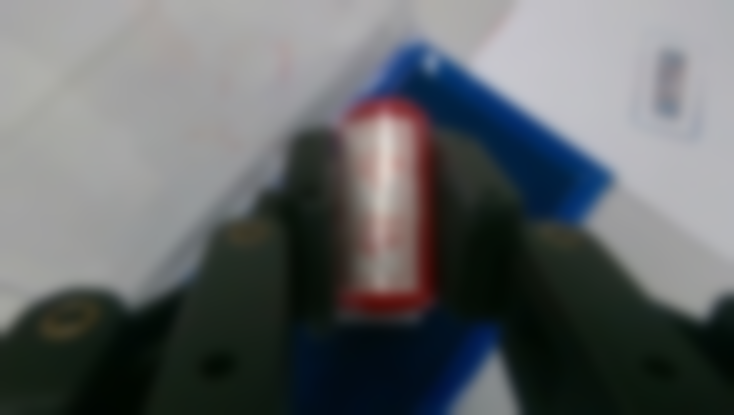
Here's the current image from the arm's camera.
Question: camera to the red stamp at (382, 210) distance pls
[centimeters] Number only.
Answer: 10.1

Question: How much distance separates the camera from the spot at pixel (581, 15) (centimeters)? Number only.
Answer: 18.6

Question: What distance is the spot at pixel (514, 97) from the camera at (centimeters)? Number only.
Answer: 17.4

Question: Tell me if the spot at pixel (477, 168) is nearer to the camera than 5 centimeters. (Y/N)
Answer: N

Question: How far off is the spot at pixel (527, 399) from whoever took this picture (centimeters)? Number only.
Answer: 7.6

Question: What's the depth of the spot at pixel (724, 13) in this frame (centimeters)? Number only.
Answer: 19.1

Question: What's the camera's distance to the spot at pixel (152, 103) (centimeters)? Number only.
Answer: 16.6

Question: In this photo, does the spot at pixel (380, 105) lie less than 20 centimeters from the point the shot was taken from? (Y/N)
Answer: Y

